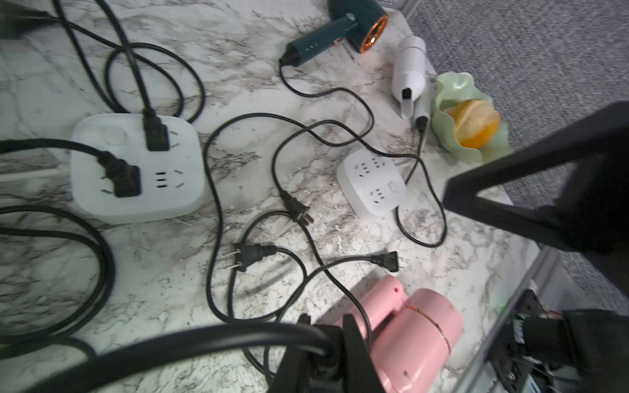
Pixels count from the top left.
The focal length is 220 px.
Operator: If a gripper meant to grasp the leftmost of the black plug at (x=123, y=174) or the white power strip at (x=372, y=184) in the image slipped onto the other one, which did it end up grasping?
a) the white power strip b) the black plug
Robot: a
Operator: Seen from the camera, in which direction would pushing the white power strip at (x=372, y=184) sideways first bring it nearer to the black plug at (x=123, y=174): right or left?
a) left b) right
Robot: a
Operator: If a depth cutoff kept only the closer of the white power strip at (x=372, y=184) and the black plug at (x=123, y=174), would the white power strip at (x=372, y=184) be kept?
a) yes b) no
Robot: b
